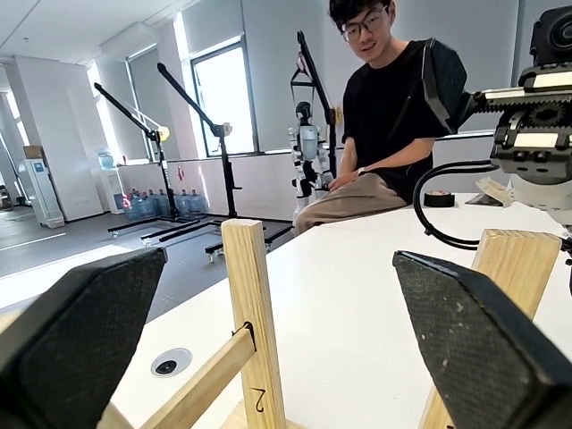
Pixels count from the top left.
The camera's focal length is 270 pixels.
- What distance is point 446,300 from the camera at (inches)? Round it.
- roughly 3 inches
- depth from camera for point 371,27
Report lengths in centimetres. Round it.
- roughly 94 centimetres
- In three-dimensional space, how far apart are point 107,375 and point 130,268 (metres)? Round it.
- roughly 0.03 metres
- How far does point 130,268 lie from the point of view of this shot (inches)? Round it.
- roughly 3 inches
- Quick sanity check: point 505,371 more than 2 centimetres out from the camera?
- yes
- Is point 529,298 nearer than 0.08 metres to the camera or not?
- no
